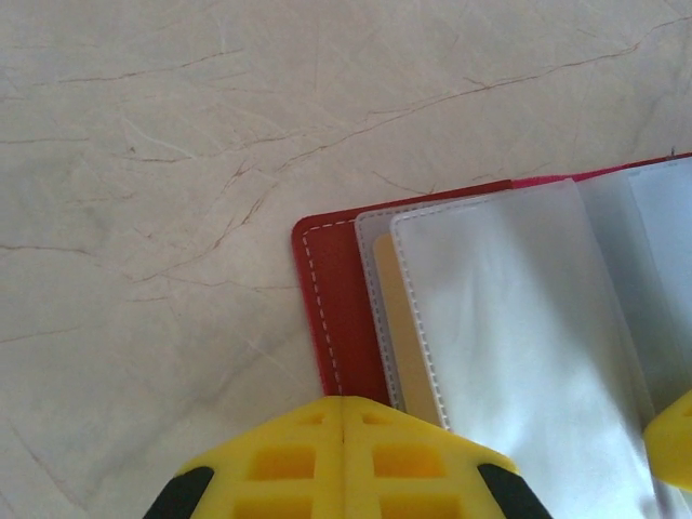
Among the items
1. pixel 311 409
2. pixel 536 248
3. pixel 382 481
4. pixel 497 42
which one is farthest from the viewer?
pixel 497 42

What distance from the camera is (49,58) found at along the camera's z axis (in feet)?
0.329

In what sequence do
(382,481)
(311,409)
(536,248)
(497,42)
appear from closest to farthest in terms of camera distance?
(382,481), (311,409), (536,248), (497,42)

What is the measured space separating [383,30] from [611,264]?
0.091 m

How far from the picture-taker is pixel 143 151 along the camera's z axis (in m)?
0.101

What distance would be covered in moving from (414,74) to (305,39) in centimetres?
3.2

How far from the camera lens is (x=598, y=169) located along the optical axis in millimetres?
127

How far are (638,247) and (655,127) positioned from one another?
47 millimetres

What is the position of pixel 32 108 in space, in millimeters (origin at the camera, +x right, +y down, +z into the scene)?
(-71, -35, 97)

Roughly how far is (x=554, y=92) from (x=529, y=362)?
0.278ft

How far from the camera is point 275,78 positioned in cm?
11.1

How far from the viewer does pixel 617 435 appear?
0.099 meters

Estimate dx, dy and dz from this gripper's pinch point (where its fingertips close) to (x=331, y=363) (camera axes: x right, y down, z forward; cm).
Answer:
(-0.3, -1.1, 0.7)

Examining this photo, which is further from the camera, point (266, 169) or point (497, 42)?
point (497, 42)

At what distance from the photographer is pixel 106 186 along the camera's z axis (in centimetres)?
9.7

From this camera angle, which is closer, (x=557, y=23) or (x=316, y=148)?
(x=316, y=148)

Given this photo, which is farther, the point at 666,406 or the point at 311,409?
the point at 666,406

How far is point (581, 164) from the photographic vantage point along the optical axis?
0.126 meters

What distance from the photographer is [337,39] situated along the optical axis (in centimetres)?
11.7

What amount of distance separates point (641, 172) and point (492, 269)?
61mm

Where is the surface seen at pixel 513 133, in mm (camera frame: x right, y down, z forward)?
(51, -37, 123)

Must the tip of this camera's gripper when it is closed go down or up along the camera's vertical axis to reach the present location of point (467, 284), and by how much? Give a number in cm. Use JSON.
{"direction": "up", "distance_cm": 3.0}

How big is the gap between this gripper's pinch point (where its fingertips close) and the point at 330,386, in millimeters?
9

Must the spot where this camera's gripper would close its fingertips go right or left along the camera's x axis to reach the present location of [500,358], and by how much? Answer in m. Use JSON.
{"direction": "right", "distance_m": 0.035}

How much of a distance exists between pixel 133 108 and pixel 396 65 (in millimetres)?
71

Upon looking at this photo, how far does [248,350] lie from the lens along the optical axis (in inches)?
3.83

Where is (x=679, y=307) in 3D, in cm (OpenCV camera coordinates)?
(9.5, 1.3, 11.7)
